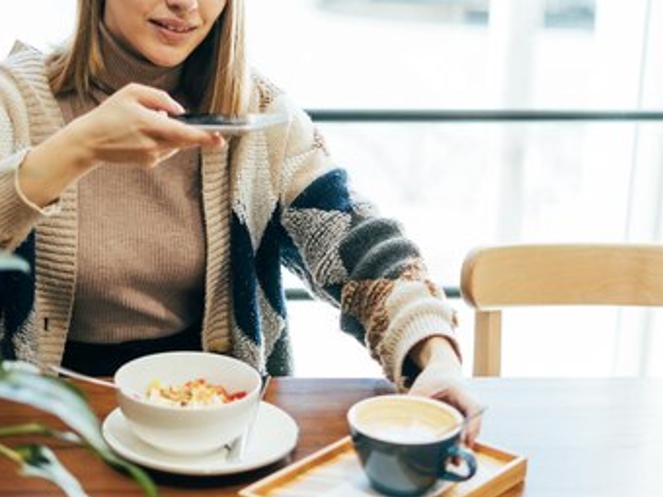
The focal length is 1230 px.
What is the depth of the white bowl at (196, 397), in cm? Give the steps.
Edges: (116, 397), (262, 397)
True size ≈ 13.1 cm
Size in the image = 262 - 116 = 146 px
Depth = focal length × true size / size in the image = 1230 × 13.1 / 146 = 110.4 cm
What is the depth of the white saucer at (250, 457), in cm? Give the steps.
Edges: (104, 441), (299, 432)
True size ≈ 18.1 cm
Size in the image = √((299 - 104)² + (441 - 432)²) = 195 px
Depth = focal length × true size / size in the image = 1230 × 18.1 / 195 = 114.2 cm
